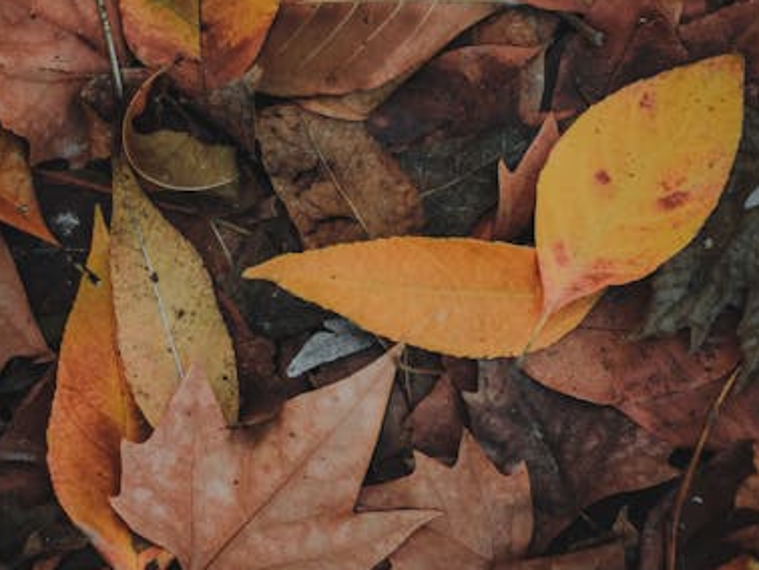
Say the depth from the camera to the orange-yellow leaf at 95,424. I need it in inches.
16.4 inches
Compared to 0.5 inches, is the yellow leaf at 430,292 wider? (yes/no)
yes
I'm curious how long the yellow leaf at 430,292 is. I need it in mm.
87 millimeters
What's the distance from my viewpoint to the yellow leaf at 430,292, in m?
0.408 meters
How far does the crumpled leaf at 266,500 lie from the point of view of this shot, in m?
0.409 meters
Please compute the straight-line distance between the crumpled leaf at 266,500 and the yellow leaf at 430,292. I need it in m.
0.068 meters
